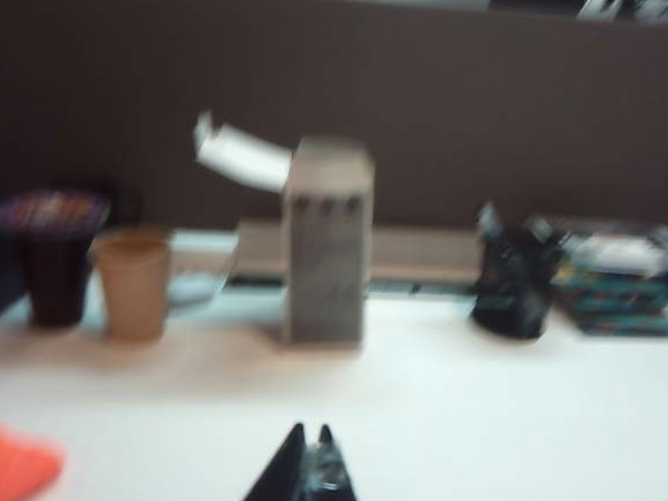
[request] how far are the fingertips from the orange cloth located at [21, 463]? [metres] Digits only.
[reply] 0.35
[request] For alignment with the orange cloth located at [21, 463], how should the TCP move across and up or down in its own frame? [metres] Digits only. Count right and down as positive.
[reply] -0.22, 0.22
